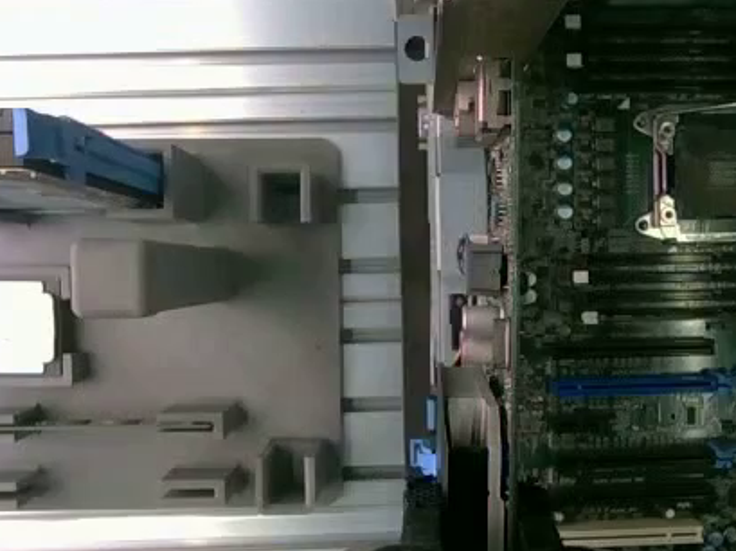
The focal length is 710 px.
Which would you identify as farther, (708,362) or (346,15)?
(346,15)

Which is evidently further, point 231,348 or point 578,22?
point 231,348

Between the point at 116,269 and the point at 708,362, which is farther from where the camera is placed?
the point at 708,362

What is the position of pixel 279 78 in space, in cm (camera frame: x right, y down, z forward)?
(-4.9, -11.2, 41.2)

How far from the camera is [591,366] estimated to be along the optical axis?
0.380m

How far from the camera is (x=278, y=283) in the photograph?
0.408 meters

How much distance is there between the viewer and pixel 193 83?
0.416 m

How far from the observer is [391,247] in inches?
16.08

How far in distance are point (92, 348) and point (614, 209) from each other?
30.1cm

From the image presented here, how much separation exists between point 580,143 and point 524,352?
118mm

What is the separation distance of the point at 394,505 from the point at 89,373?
189mm

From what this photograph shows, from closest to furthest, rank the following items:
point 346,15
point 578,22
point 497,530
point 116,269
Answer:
point 497,530 < point 116,269 < point 578,22 < point 346,15

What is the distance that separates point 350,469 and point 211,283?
13.4 centimetres

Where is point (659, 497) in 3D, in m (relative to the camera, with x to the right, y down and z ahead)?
(0.163, 0.124, 0.378)

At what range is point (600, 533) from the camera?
37.0 centimetres

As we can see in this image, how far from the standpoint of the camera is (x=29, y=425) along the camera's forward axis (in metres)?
0.391

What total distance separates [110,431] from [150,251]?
0.159m

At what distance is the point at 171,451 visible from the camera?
1.349 ft

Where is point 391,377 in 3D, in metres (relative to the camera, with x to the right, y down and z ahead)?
(0.014, 0.059, 0.409)

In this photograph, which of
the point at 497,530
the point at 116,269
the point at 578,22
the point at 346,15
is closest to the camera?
the point at 497,530

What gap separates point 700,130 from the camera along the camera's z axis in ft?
1.224

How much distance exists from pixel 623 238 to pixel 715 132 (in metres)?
0.078

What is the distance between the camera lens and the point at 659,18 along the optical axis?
0.374 meters
